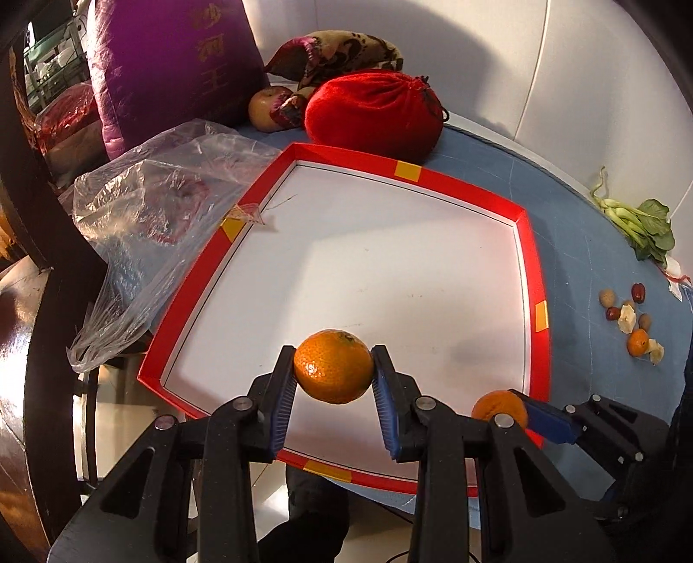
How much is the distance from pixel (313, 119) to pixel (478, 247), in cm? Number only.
22.7
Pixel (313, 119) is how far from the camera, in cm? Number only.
26.6
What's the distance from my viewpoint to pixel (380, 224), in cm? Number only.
22.6
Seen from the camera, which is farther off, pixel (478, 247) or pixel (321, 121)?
pixel (321, 121)
